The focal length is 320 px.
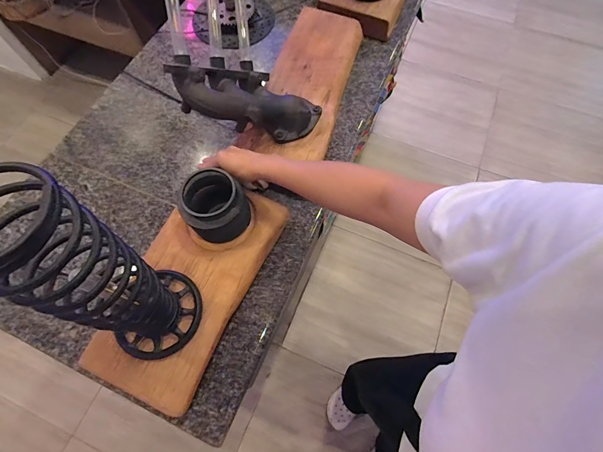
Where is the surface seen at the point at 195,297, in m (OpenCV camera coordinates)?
(-0.171, 0.115, 0.517)

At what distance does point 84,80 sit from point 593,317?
8.392ft

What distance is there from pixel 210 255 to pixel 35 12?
5.962 feet

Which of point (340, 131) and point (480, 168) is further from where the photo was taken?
point (480, 168)

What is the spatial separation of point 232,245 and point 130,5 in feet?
3.93

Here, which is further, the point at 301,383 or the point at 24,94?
the point at 24,94

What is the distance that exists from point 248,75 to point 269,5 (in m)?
0.44

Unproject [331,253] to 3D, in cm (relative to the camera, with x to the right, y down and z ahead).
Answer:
(14.7, 13.3, 154.9)

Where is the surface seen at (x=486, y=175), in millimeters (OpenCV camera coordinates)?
(1004, -276, 1743)

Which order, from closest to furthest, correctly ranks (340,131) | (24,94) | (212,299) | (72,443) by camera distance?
1. (212,299)
2. (340,131)
3. (72,443)
4. (24,94)

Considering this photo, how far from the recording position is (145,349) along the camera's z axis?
490 millimetres

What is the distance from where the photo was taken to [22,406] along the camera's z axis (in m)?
1.32

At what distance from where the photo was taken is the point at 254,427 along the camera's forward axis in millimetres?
1278

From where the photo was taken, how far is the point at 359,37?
78.7cm

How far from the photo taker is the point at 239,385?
0.52 m

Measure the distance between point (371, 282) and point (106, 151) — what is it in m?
1.20

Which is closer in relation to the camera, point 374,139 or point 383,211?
point 383,211

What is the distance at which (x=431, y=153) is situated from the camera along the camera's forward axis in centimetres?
183.6

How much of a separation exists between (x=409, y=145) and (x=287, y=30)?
119.4 cm

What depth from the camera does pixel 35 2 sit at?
149.7cm

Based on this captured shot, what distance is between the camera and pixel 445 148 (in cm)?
185.0

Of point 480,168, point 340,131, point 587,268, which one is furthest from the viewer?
point 480,168

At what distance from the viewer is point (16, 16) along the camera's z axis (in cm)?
156.6
